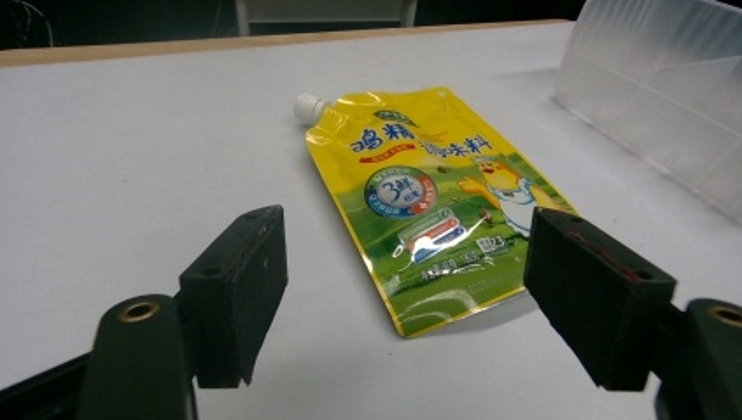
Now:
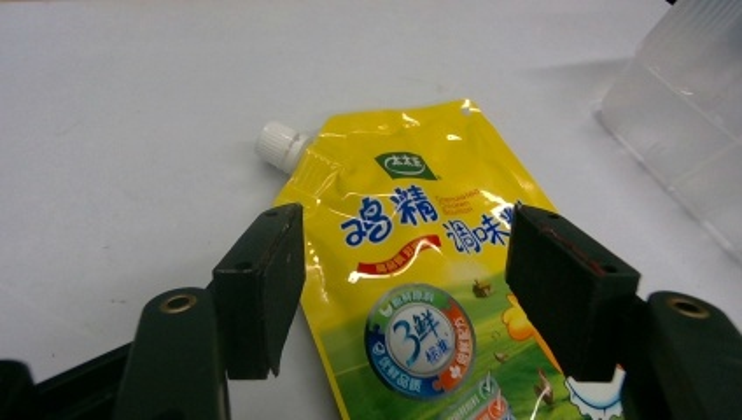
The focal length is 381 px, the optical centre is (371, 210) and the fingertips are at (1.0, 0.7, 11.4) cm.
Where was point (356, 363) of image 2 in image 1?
[359, 206]
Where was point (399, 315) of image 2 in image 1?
[386, 180]
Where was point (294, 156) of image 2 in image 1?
[319, 111]
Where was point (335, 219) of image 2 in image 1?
[345, 141]
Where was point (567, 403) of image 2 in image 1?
[504, 225]
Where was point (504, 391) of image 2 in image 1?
[457, 214]
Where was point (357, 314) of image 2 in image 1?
[360, 182]
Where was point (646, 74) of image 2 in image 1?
[576, 58]
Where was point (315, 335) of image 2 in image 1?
[333, 195]
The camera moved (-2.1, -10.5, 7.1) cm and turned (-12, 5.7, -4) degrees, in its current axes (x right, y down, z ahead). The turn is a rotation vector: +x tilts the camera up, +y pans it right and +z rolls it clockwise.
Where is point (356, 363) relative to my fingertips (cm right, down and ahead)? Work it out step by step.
Same point in image 1: (359, 206)
Lens distortion: small
Without the rotation = (359, 206) rotated by (12, -5.7, 4) degrees = (323, 122)
Shift in y = 122 − 363 = -241 px
Pixels from centre = 122 − 210 = -88 px
Depth = (focal length × move down − pixels from centre × move ahead) / shift = (381 × (-10.5) − (-88) × 7.1) / (-241) = (-4000.5 − (-624.8)) / (-241) = -3375.7 / (-241) = 14.0 cm
Right of the camera = (x − centre x) × depth / focal length = (356 − 371) × 14.0 / 381 = -0.6 cm
Down from the camera = (y − centre y) × depth / focal length = (363 − 210) × 14.0 / 381 = 5.6 cm
Offset = (right, down, depth) − fingertips = (-0.6, 5.6, 14.0) − (1.0, 0.7, 11.4) = (-1.6, 4.9, 2.6) cm
Between the fingers? no
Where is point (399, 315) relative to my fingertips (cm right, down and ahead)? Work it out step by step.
Same point in image 1: (386, 180)
Lens distortion: small
Without the rotation = (386, 180) rotated by (12, -5.7, 4) degrees = (353, 97)
Shift in y = 97 − 315 = -218 px
Pixels from centre = 97 − 210 = -113 px
Depth = (focal length × move down − pixels from centre × move ahead) / shift = (381 × (-10.5) − (-113) × 7.1) / (-218) = (-4000.5 − (-802.3)) / (-218) = -3198.2 / (-218) = 14.7 cm
Right of the camera = (x − centre x) × depth / focal length = (399 − 371) × 14.7 / 381 = 1.1 cm
Down from the camera = (y − centre y) × depth / focal length = (315 − 210) × 14.7 / 381 = 4.1 cm
Offset = (right, down, depth) − fingertips = (1.1, 4.1, 14.7) − (1.0, 0.7, 11.4) = (0.1, 3.4, 3.3) cm
Between the fingers? no
